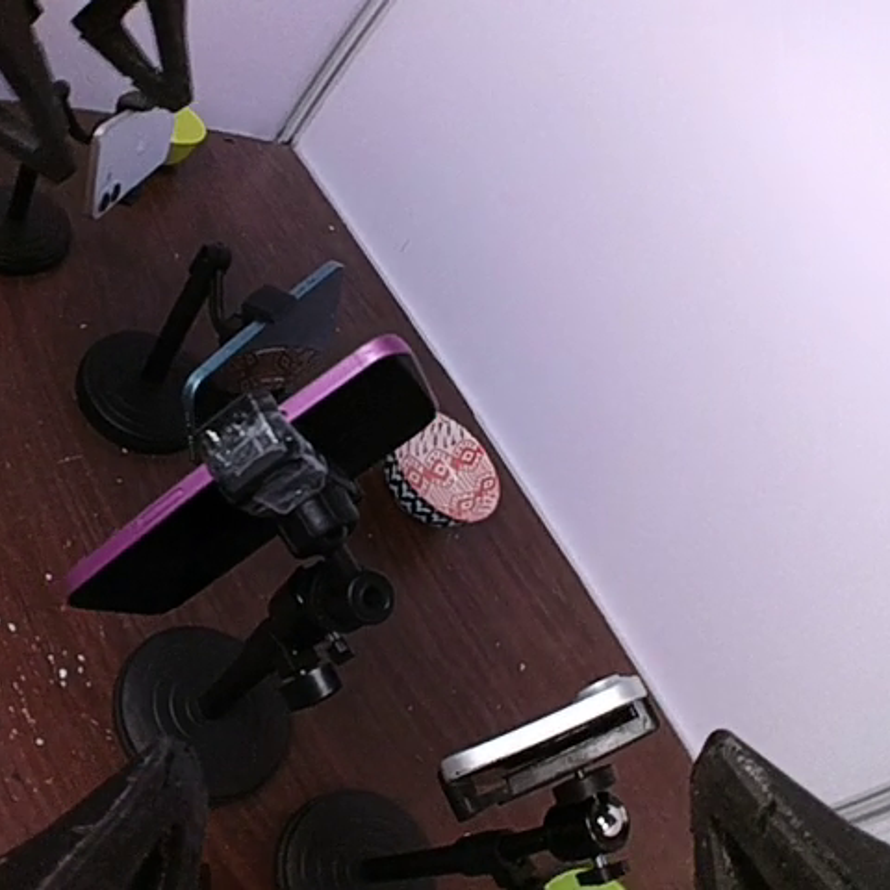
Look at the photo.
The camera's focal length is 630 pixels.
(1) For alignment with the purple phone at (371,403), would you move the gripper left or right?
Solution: left
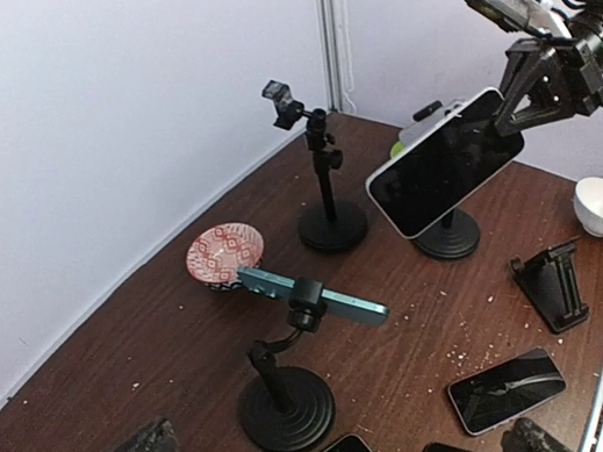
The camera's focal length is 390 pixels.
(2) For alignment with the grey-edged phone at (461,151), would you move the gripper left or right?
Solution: right
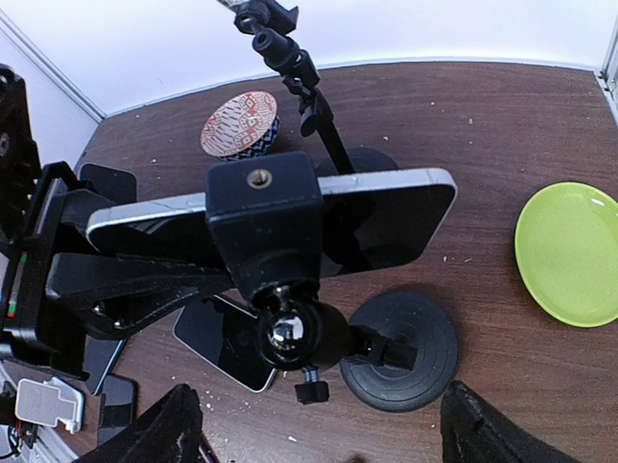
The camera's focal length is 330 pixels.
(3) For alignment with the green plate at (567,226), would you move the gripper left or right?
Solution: right
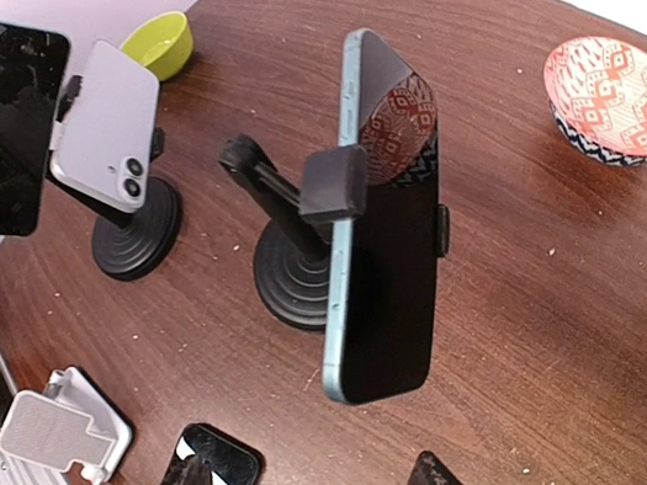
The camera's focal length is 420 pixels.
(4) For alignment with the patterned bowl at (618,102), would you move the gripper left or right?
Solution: right
